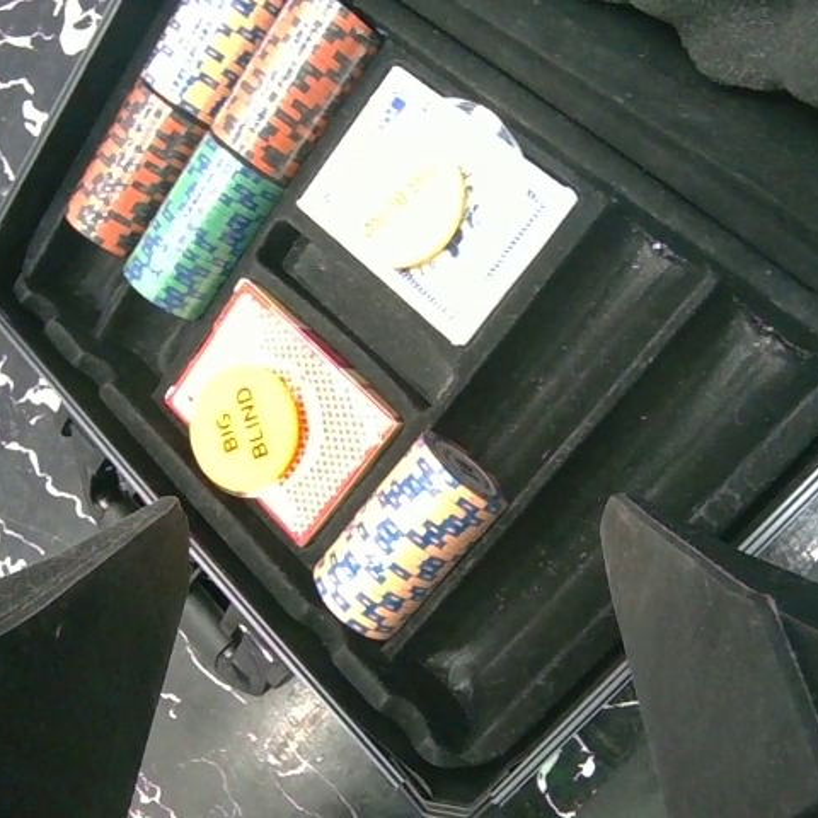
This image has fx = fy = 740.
The lateral shift required before the jaws line up with the round yellow sticker located at <247, 425> is 5.8 centimetres left.
The approach-axis offset between the TCP and the round yellow sticker located at <247, 425> is 9.9 centimetres.
